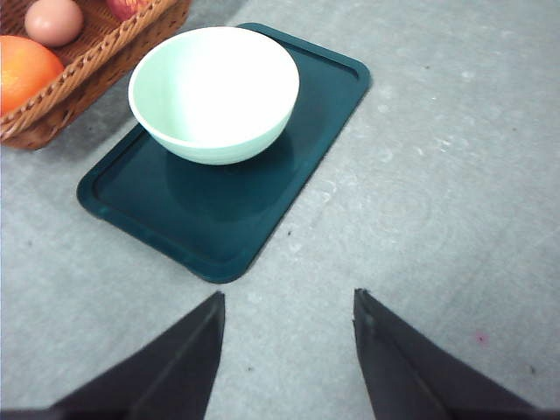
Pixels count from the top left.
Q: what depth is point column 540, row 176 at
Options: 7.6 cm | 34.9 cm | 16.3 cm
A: 34.9 cm
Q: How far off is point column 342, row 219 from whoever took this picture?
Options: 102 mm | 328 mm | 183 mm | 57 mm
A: 328 mm
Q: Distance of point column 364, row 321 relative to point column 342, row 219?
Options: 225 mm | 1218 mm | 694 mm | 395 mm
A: 225 mm
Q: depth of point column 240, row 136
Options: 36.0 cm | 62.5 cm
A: 36.0 cm
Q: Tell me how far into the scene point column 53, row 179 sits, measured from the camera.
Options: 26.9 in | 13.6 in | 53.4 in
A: 13.6 in
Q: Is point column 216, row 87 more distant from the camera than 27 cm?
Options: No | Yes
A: Yes
